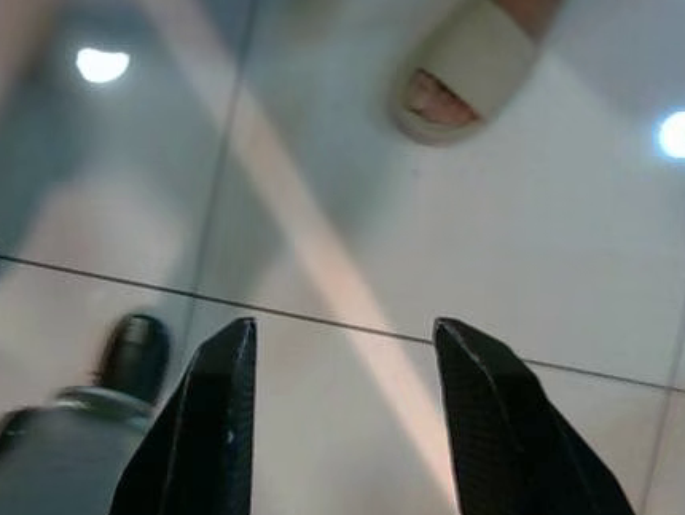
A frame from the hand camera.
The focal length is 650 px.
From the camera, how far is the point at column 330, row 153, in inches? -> The depth is 26.8in.
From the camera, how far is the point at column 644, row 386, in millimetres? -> It's roughly 798mm from the lens.
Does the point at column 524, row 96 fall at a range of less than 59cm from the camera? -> No.
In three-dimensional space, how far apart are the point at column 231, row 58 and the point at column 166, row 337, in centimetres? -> It's about 28.9cm.
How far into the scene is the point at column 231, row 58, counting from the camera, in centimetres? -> Roughly 65.0cm from the viewpoint.
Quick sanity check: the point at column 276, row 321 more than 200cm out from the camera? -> No.
